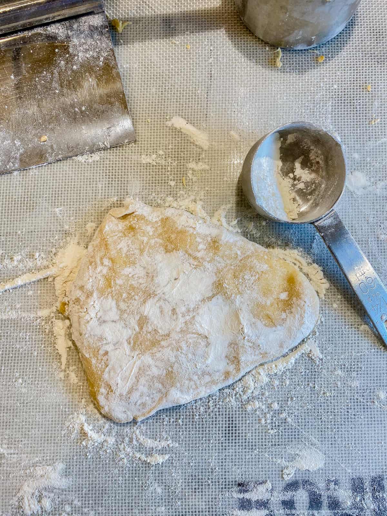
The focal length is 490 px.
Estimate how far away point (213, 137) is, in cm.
31.5
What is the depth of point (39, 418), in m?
0.301
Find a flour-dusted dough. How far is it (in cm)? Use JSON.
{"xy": [180, 309], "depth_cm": 29.0}
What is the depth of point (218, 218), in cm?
31.1
